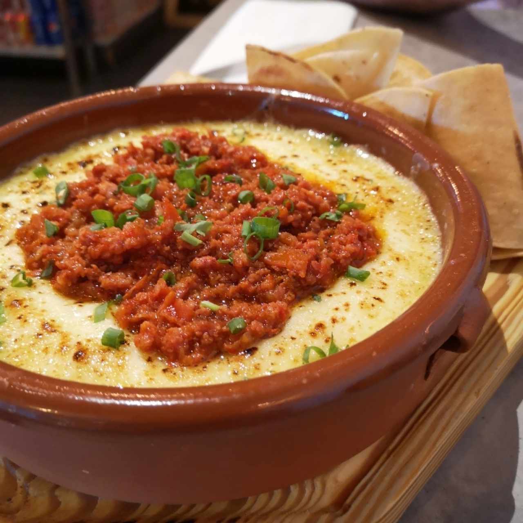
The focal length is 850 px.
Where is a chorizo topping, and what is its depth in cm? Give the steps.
Pixel: (193, 243)
Endpoints: (18, 243), (379, 243)
Span in pixels = 379 - 18 = 361 px
Real span: about 12.4 cm
Depth = focal length * real span / span in pixels = 850 * 12.4 / 361 = 29.2 cm
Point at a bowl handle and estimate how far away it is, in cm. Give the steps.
Pixel: (469, 322)
Endpoints: (455, 352), (483, 294)
Span in pixels = sqrt((483 - 455)^2 + (352 - 294)^2) = 64 px
Real span: about 1.9 cm
Depth = focal length * real span / span in pixels = 850 * 1.9 / 64 = 25.2 cm
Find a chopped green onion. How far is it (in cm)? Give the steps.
Pixel: (194, 227)
Endpoints: (174, 227), (212, 226)
Span in pixels = sqrt((212 - 174)^2 + (227 - 226)^2) = 38 px
Real span: about 1.3 cm
Depth = focal length * real span / span in pixels = 850 * 1.3 / 38 = 29.1 cm
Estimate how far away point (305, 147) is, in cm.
36.0
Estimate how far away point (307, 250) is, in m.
0.29
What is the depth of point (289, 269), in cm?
27.9
